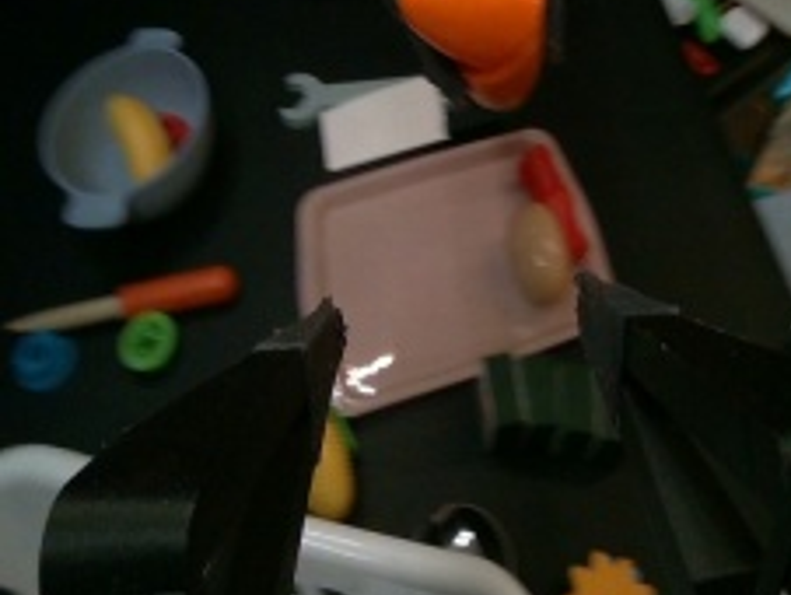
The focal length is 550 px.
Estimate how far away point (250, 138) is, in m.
0.475
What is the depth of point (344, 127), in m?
0.477
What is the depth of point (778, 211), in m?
0.458
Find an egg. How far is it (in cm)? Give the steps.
Location: (540, 257)
Edge pixels: (511, 263), (564, 245)
Span in the image = √((564 - 511)² + (263 - 245)²) = 56 px
Physical span ≈ 4.0 cm
Distance = focal length · physical span / span in the image = 550 · 4.0 / 56 = 39.3 cm
